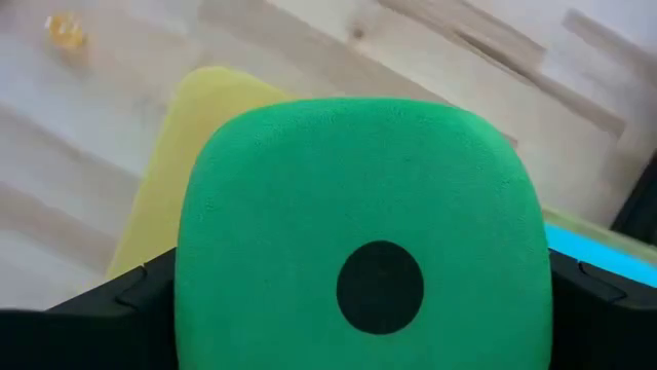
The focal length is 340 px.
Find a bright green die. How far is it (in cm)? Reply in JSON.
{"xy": [358, 236], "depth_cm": 6.3}
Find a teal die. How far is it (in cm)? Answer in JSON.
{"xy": [277, 226], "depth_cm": 6.2}
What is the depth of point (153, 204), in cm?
15.5
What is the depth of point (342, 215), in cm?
6.3
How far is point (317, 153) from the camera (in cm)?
6.3
